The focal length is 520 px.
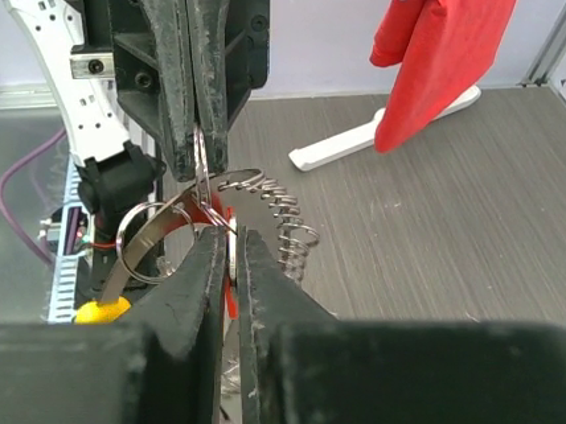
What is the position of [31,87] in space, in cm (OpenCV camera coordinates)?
(-42.1, -20.7, 82.2)

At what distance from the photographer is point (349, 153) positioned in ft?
2.68

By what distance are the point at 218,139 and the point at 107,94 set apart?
460 mm

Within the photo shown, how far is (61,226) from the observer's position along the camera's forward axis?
0.68m

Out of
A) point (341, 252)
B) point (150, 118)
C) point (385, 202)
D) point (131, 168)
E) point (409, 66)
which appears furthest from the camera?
point (385, 202)

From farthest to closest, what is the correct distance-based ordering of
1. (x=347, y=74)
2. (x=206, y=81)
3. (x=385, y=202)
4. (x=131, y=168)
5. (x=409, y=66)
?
(x=347, y=74)
(x=385, y=202)
(x=131, y=168)
(x=409, y=66)
(x=206, y=81)

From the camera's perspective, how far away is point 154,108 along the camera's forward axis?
7.36 inches

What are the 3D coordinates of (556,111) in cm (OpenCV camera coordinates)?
(47.1, -17.5, 92.6)

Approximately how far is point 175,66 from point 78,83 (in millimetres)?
439

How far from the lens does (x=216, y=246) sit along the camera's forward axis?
0.13 m

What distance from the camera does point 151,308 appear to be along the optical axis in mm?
87

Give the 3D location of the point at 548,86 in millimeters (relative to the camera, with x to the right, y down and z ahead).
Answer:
(483, -231, 973)

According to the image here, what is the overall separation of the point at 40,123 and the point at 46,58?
331 mm

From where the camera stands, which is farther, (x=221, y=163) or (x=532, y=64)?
(x=532, y=64)

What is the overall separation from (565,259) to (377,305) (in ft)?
0.91

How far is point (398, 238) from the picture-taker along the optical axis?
725 millimetres

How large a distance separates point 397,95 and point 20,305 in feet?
1.65

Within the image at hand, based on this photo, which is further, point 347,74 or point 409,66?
point 347,74

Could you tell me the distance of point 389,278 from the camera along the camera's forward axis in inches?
27.01

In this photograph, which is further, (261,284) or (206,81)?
(206,81)

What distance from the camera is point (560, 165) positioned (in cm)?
84.3

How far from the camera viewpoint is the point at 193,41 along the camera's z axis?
0.463 ft

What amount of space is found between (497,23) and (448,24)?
19.3 cm
